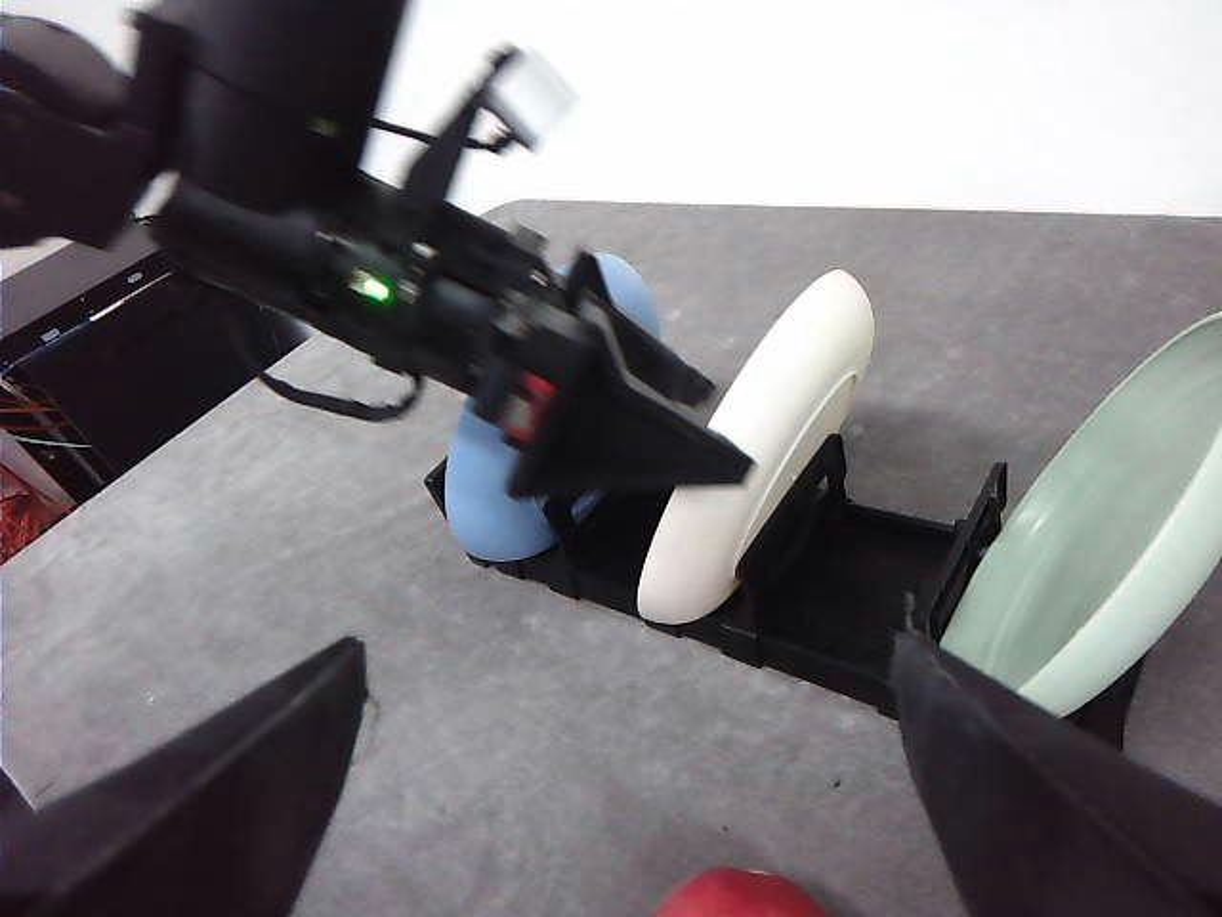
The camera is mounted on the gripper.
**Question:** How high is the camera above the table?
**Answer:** 38 cm.

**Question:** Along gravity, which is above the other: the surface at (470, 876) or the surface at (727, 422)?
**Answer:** The surface at (727, 422).

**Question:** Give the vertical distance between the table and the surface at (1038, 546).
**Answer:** 3 cm.

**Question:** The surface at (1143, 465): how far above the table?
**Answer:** 9 cm.

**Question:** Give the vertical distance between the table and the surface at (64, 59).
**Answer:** 36 cm.

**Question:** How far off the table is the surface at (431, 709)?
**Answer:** 0 cm.

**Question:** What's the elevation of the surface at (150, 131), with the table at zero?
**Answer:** 34 cm.

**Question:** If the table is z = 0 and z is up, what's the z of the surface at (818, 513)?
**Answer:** 3 cm.

